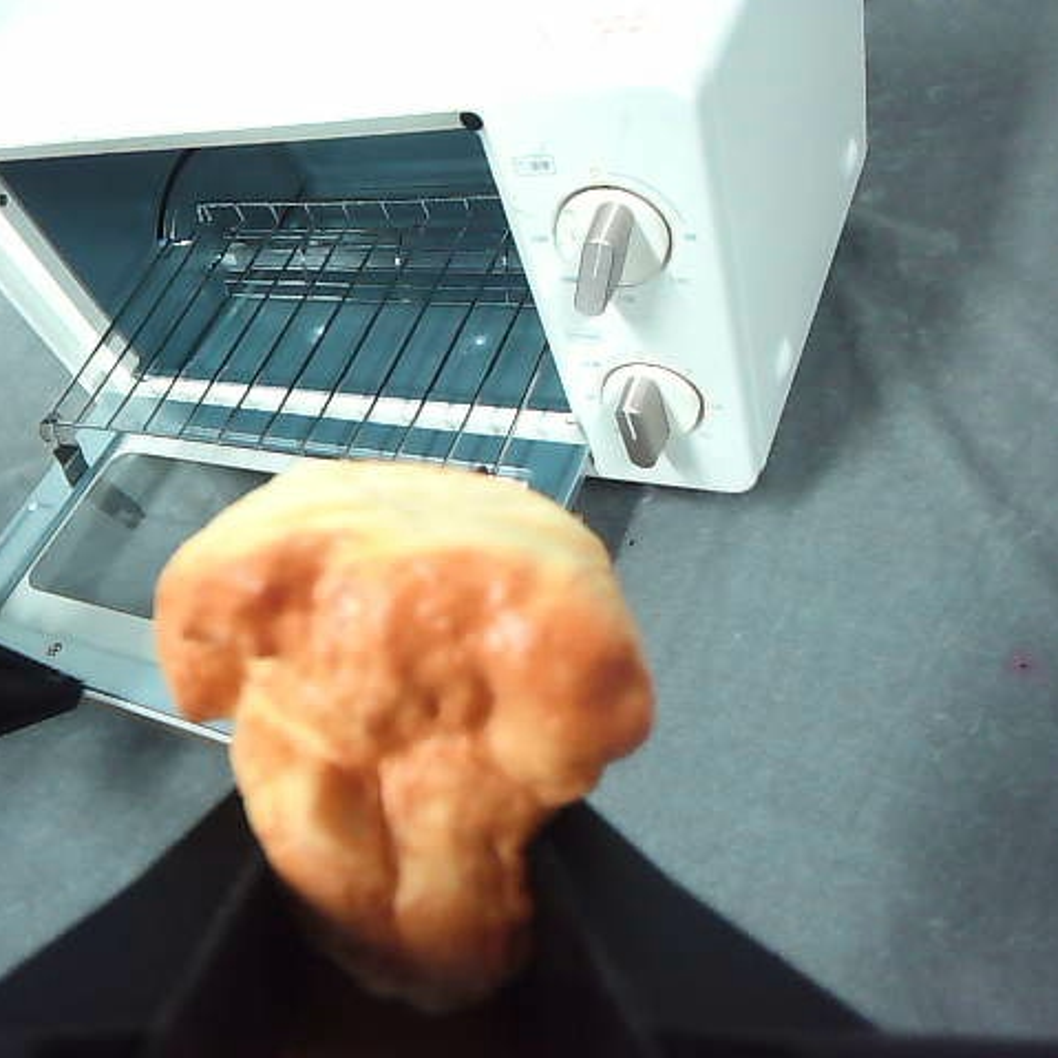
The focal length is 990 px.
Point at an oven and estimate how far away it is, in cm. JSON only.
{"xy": [688, 197], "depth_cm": 28.3}
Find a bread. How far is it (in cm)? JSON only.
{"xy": [405, 714], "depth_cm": 8.3}
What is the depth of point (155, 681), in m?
0.454
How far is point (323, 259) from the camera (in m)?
0.577
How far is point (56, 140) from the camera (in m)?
0.381
